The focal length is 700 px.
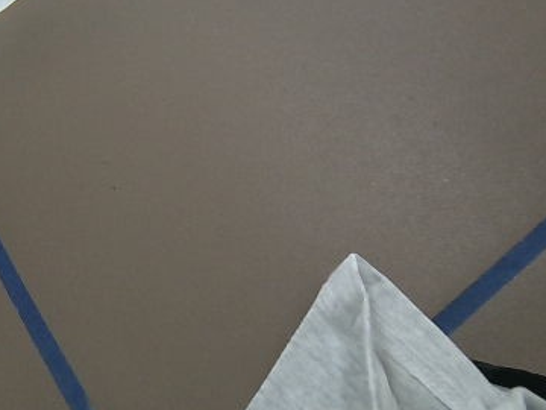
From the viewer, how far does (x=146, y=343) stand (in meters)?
0.331

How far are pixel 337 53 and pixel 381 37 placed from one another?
0.082 ft

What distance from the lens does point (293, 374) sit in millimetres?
282

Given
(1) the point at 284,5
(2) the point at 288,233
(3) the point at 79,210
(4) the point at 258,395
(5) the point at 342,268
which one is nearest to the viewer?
(4) the point at 258,395

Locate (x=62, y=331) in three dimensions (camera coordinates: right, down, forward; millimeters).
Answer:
(-105, 64, 354)

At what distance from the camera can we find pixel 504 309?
275mm

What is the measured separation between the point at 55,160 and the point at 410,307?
0.239 meters

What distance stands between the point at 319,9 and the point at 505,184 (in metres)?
0.163

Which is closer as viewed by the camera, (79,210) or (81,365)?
(81,365)

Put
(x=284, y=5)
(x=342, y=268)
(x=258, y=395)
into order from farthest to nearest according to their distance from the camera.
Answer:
(x=284, y=5), (x=342, y=268), (x=258, y=395)

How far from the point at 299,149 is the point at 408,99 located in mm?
60

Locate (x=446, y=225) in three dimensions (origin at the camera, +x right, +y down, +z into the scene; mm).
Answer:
(76, 9, 304)

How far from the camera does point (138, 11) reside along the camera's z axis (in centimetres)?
46.8

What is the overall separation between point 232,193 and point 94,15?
0.199 m

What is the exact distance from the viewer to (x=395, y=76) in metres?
0.360

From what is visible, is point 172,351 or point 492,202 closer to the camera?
point 492,202

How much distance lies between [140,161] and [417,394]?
0.207 m

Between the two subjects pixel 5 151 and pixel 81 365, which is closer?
pixel 81 365

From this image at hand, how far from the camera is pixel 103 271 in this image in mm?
365

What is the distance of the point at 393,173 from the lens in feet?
1.078

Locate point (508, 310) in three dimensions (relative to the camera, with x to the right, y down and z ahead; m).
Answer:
(0.094, 0.042, 0.274)

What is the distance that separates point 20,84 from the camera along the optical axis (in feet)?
1.552

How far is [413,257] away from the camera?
0.301 m
